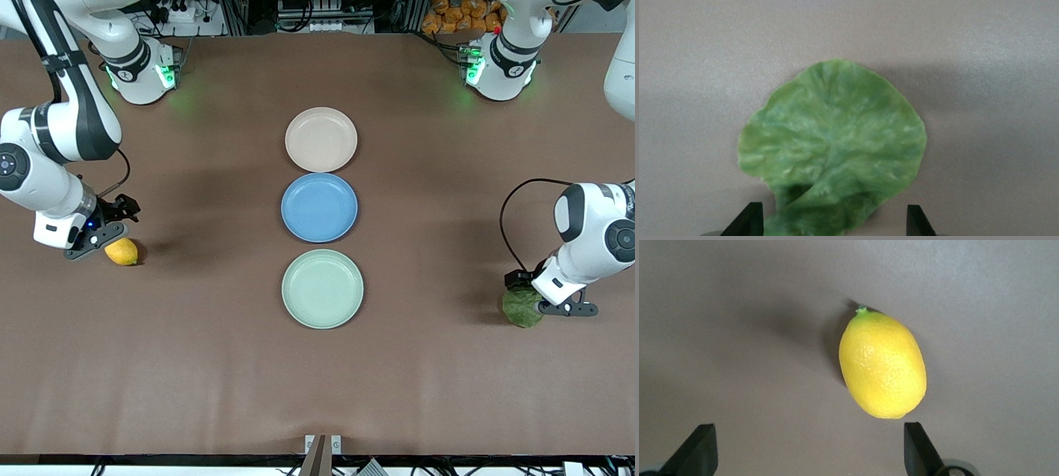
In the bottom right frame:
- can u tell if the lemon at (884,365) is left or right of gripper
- right
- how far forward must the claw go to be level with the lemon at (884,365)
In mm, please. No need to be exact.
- about 65 mm
